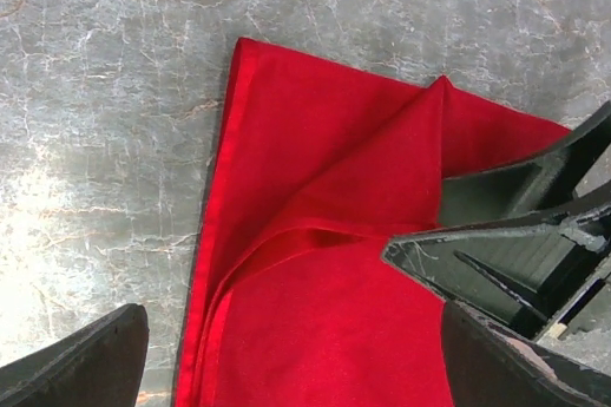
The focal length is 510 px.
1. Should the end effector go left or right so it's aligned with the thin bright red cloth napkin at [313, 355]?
Right
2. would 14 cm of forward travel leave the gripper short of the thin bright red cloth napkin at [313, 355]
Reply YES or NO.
NO
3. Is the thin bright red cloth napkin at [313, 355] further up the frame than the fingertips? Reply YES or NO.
NO
